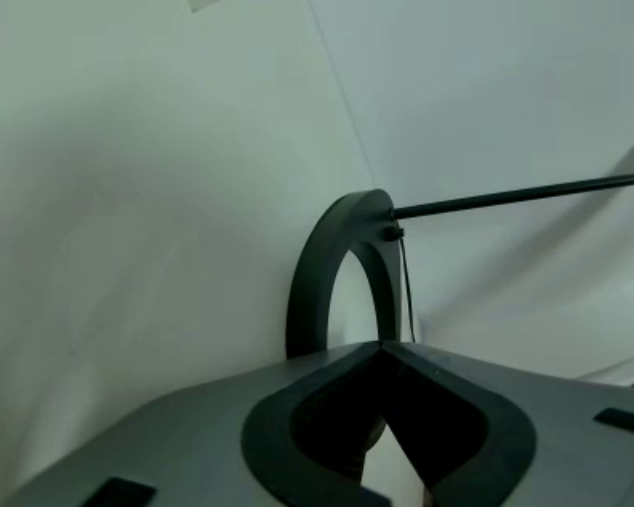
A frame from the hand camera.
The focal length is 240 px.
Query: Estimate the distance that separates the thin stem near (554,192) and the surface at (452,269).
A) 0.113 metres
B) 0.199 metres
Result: B) 0.199 metres
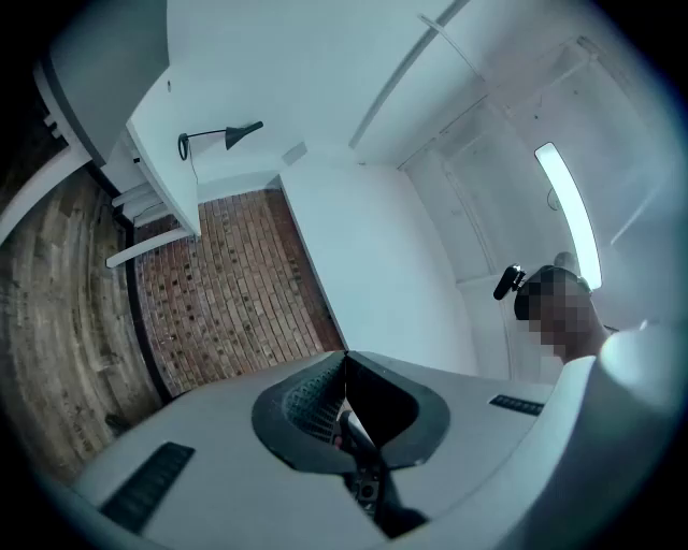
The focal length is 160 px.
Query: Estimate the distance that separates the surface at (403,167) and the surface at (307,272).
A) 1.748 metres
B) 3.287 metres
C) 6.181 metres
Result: A) 1.748 metres
